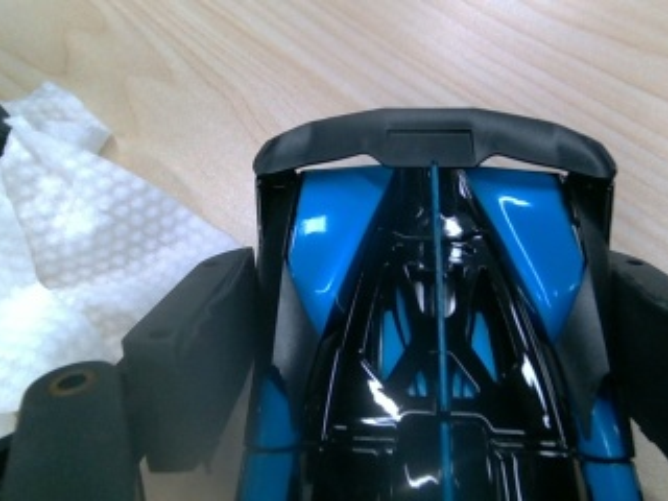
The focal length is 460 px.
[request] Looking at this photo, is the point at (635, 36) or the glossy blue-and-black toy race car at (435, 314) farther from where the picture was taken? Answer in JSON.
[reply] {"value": "point at (635, 36)"}
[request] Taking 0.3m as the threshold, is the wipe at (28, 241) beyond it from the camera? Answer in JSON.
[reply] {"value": false}
